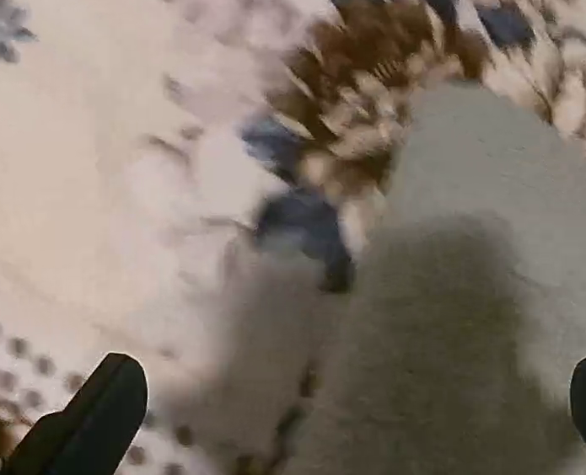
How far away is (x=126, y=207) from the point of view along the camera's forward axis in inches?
10.33

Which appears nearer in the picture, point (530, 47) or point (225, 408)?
point (225, 408)

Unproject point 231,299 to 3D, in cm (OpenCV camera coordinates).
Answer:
(-3.0, 3.0, 25.4)

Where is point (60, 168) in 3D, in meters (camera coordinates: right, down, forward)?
(-0.129, -0.036, 0.265)

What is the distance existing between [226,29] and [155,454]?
243 millimetres

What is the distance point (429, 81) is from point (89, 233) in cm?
21.7

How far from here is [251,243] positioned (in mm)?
263

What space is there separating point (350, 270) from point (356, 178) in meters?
0.052

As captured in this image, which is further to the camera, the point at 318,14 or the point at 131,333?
the point at 318,14

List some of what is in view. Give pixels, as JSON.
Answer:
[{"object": "pants", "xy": [536, 367]}]

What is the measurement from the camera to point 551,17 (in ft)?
1.083

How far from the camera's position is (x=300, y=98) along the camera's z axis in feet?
0.954

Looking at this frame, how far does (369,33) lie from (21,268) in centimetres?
24.8

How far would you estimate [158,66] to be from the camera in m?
0.288

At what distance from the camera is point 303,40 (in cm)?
30.3

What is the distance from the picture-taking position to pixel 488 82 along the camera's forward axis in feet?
1.007

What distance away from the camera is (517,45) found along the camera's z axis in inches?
12.52
